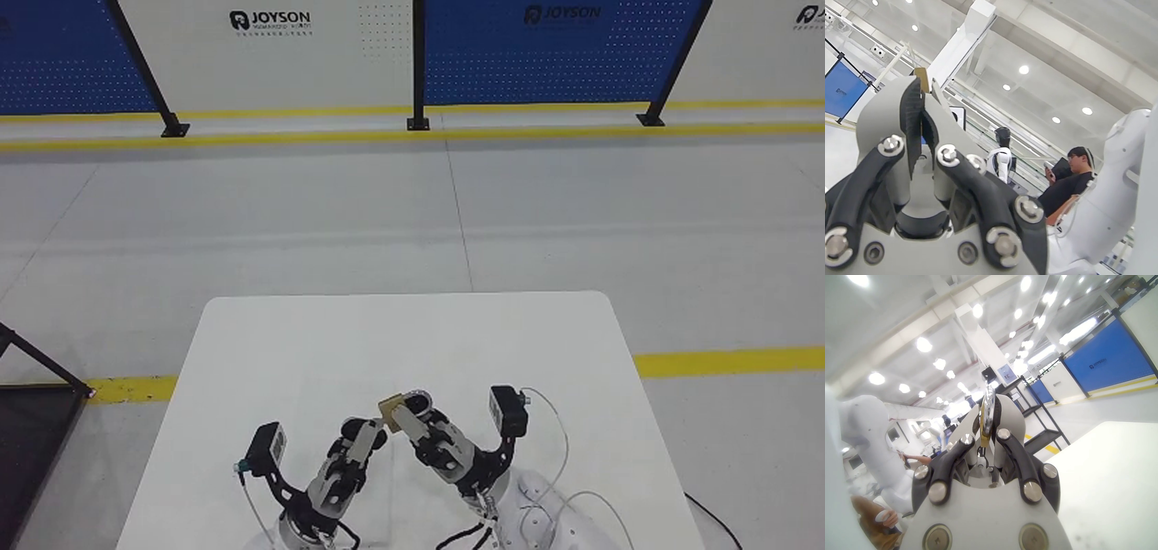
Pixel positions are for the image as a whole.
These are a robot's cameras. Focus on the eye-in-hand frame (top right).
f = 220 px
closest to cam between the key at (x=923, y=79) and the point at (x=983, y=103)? key at (x=923, y=79)
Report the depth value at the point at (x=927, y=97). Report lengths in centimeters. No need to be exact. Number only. 13
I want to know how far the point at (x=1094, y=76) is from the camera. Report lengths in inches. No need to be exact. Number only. 236
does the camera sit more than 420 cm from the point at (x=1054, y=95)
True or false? True.
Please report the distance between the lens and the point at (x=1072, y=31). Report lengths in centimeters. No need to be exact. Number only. 549
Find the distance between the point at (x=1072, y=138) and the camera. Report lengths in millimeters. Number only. 7807
